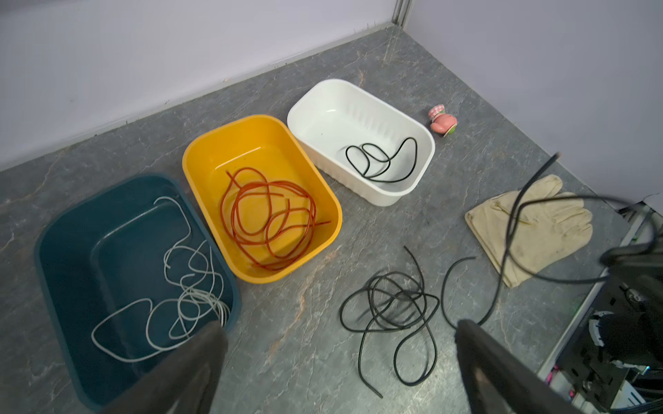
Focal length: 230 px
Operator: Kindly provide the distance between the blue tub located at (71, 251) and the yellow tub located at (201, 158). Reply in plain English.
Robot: Somewhere around 19.5 centimetres.
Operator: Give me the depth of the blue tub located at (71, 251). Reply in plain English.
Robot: I'd say 30.5 centimetres.
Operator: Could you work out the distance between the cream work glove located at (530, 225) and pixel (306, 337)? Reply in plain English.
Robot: Approximately 43.1 centimetres.
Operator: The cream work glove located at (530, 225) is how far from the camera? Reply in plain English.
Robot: That's 42.6 centimetres.
